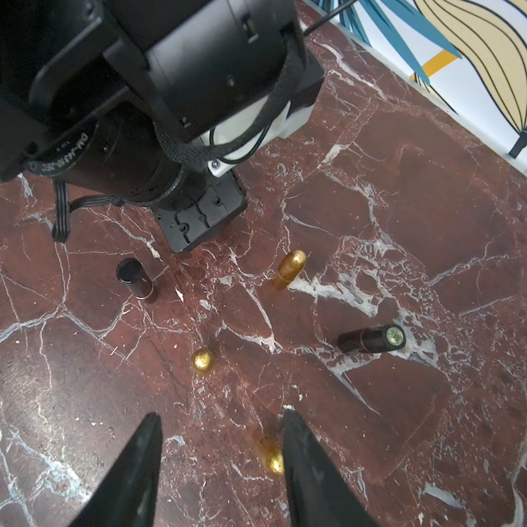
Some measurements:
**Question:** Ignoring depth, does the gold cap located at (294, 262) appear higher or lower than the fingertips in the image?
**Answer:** higher

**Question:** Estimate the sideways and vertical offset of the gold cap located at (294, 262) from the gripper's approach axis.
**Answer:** 5.9 cm to the right and 2.4 cm down

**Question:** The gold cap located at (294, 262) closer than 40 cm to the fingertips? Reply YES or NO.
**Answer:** YES

